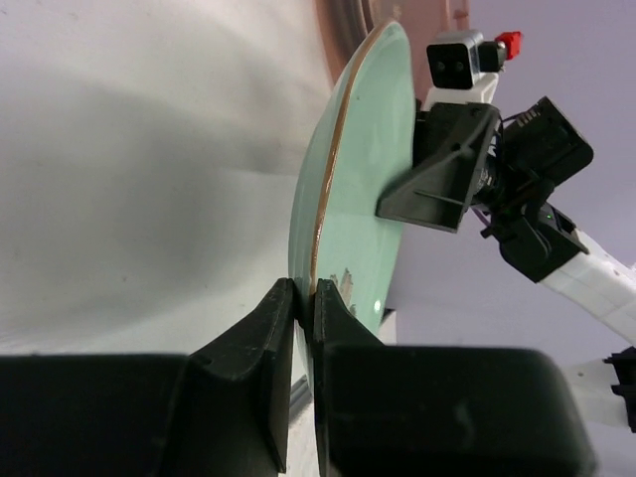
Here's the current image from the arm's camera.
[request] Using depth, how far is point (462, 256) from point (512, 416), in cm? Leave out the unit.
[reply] 83.5
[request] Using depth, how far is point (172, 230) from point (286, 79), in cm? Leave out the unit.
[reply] 22.0
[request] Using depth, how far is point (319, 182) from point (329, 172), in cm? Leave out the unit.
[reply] 0.5
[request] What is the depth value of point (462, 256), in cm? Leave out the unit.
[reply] 81.6
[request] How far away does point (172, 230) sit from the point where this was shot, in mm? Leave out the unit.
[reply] 259
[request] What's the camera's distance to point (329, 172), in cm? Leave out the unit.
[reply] 13.1
